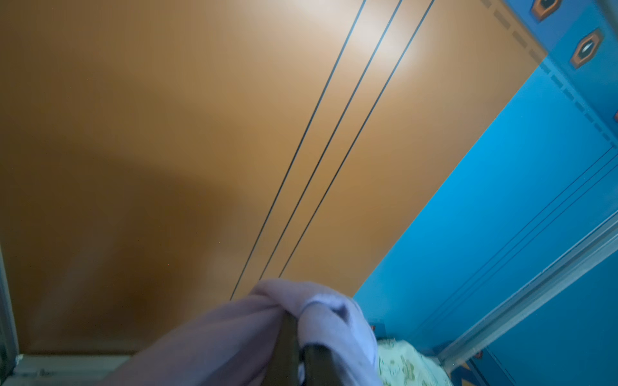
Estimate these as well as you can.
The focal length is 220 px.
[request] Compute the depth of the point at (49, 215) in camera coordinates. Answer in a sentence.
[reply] The camera is 27.4 cm from the point at (49, 215).
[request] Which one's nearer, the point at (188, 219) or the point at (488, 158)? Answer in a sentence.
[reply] That would be the point at (188, 219).
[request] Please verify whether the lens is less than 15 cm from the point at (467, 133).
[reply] no
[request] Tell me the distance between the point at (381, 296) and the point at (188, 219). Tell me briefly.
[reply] Just about 47.8 cm.
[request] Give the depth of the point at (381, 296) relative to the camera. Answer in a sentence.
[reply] The camera is 54.3 cm from the point at (381, 296).
